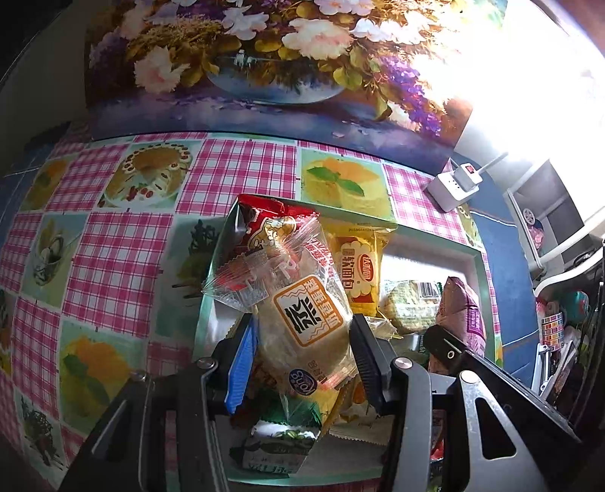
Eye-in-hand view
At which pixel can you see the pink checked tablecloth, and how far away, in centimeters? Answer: (114, 257), 17.6 cm
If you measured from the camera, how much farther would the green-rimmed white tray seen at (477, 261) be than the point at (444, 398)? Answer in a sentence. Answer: The camera's distance to the green-rimmed white tray seen at (477, 261) is greater than its distance to the point at (444, 398) by 17.4 cm.
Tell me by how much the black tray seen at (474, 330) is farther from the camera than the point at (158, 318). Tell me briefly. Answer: This photo doesn't show any black tray.
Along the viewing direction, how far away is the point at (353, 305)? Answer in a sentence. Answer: Seen from the camera, the point at (353, 305) lies at a depth of 15.7 cm.
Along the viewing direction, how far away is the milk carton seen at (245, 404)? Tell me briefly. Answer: I don't see a milk carton.
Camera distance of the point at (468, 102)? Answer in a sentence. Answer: From the viewpoint of this photo, the point at (468, 102) is 21.0 cm away.
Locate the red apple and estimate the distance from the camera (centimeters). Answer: I don't see the red apple anywhere in the frame.
